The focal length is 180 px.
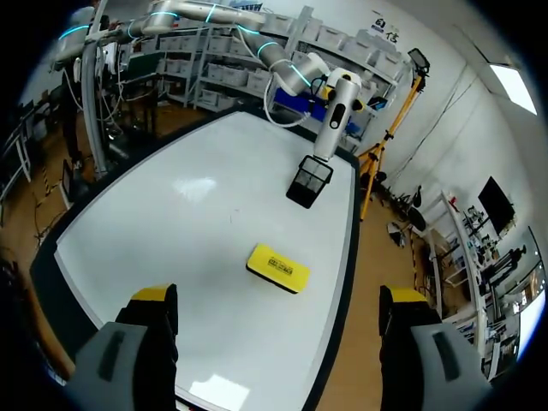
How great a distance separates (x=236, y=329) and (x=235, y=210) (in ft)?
0.792

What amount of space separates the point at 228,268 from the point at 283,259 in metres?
0.101

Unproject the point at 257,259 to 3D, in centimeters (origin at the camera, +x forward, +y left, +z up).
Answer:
(30.5, 3.7, -8.7)

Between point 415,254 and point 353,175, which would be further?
point 415,254

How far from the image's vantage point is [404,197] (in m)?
2.362

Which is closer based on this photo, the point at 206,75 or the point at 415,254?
the point at 415,254

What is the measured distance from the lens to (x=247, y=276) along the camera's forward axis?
0.983 feet

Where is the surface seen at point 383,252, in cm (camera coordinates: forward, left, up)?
(161.8, -108.8, -44.1)

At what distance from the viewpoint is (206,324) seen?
0.730 feet

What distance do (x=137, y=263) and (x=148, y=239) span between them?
5.3cm

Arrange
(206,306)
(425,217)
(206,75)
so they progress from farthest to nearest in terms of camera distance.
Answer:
(425,217) > (206,75) > (206,306)

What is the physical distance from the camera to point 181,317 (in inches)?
8.45

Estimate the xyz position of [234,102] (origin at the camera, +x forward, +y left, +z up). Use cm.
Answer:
(203.1, 58.7, 141.9)

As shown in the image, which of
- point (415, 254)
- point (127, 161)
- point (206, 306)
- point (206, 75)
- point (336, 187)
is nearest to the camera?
point (206, 306)

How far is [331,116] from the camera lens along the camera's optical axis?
1.029 feet

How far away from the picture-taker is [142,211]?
0.300 metres

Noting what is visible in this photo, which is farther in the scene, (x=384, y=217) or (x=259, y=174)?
(x=384, y=217)

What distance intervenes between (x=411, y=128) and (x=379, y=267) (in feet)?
6.059

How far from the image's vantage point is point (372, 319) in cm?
109.9

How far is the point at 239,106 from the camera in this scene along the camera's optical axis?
30.55 inches

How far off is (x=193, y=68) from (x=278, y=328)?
121.22 inches

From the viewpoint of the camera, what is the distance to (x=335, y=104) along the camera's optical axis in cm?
29.7

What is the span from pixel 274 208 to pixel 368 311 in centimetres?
130.8
